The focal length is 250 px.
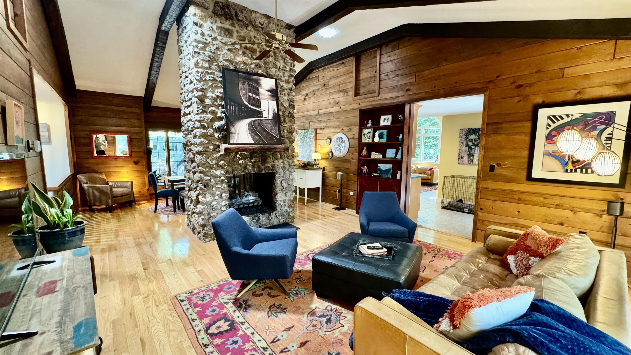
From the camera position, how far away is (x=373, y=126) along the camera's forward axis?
16.7ft

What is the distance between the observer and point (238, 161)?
4.05 m

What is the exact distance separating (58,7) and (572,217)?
748 cm

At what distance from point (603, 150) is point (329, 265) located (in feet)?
10.5

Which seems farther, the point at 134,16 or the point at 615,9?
the point at 134,16

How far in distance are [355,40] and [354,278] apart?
170 inches

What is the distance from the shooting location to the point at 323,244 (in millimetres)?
3688

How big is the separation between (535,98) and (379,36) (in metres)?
2.62

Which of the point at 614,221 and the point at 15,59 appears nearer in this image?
the point at 15,59

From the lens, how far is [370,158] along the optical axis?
5137 mm

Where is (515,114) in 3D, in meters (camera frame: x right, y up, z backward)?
(2.61, 0.82, -3.27)

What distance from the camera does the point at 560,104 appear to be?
2932 mm

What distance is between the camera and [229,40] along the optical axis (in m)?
3.78

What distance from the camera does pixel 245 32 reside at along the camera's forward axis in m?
3.95

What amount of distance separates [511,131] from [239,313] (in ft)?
12.7

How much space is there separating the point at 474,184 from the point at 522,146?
10.6ft

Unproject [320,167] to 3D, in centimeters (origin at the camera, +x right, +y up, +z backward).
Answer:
(13, 26, -628)

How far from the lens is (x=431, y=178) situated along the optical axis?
376 inches

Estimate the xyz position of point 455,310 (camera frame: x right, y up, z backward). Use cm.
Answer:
(62, -59, -112)

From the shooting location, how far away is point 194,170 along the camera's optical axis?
12.8 ft

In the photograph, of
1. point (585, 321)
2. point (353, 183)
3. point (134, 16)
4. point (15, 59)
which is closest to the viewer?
point (585, 321)

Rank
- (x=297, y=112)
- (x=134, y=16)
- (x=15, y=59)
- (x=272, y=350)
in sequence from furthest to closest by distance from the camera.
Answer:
1. (x=297, y=112)
2. (x=134, y=16)
3. (x=15, y=59)
4. (x=272, y=350)

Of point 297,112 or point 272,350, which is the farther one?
point 297,112
